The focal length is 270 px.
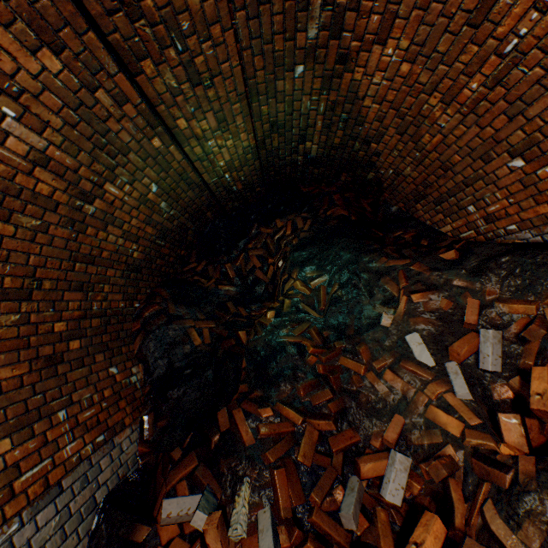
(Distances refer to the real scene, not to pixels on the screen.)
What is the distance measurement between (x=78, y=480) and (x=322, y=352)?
7.61ft

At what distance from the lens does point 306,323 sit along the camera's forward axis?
3234 millimetres

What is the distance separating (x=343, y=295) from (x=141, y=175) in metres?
2.66

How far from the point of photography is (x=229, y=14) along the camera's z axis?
190 cm

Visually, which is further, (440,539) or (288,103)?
(288,103)

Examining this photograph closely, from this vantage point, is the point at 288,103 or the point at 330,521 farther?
the point at 288,103

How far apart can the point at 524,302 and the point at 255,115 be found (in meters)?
3.16

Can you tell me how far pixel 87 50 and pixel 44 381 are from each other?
2.45m

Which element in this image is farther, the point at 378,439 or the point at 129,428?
the point at 129,428

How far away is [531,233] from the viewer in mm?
2654

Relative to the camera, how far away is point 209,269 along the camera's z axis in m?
4.95

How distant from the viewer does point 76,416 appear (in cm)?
240

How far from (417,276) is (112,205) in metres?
3.16

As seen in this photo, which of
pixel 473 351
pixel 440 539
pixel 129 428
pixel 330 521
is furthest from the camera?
pixel 129 428

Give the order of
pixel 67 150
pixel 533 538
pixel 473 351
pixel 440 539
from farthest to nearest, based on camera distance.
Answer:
pixel 473 351
pixel 67 150
pixel 440 539
pixel 533 538

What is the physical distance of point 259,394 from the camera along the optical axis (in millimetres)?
2506

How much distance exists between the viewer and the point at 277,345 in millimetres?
2961

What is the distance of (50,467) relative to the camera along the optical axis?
2.03 metres

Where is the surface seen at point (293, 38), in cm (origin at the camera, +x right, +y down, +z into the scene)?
(16, -195, 227)

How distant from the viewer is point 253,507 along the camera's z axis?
1.79 m

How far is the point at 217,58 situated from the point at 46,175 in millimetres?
1590

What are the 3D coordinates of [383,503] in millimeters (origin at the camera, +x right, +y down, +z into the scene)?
(814, 1714, 2043)

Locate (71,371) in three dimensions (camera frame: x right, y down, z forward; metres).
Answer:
(-1.85, 0.89, 2.51)
